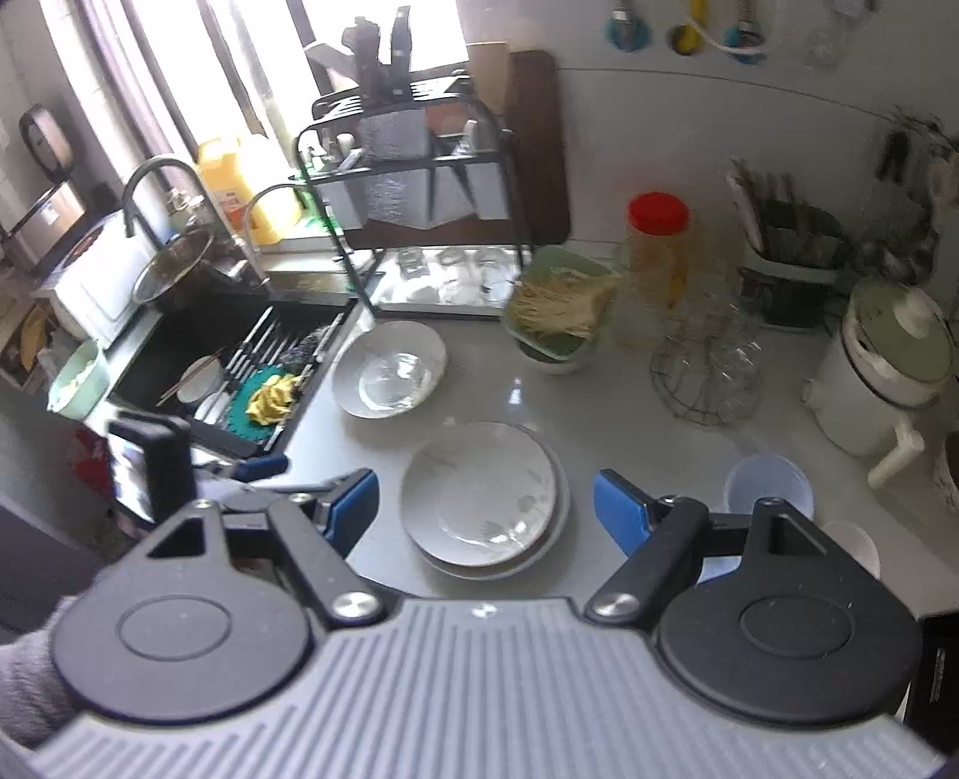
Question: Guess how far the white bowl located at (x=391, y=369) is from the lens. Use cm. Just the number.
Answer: 67.3

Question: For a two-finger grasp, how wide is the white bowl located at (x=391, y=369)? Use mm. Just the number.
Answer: 183

